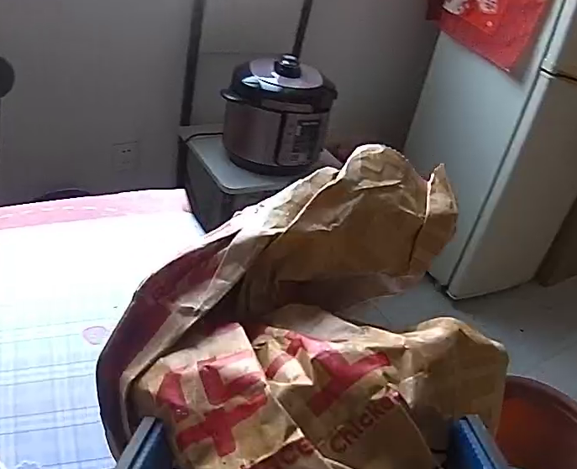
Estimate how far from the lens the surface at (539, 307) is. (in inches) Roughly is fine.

71 in

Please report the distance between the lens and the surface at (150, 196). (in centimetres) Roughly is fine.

64 cm

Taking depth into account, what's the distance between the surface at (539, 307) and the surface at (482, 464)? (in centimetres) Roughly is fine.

197 cm

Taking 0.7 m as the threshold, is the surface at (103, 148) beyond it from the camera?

yes

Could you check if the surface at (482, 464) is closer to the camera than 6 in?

yes

